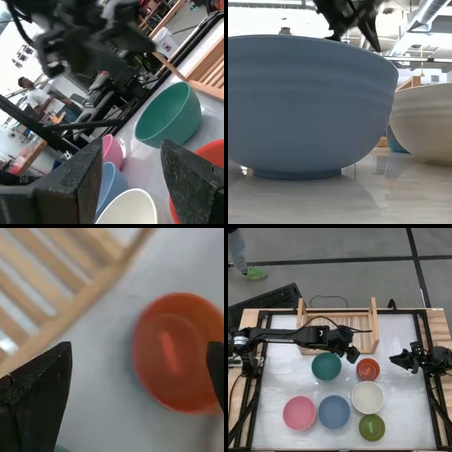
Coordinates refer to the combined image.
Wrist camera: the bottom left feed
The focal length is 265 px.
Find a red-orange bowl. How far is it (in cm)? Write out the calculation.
Location: (184, 350)
Edges: (165, 406), (199, 295)
Size in the image = √((199 − 165)² + (406 − 295)²) = 116 px
Real size ≈ 12.8 cm
Distance from the camera = focal length × real size / size in the image = 265 × 12.8 / 116 = 29.2 cm
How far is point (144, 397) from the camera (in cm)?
28.2
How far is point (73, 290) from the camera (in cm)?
29.0
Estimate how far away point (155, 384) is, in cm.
28.6
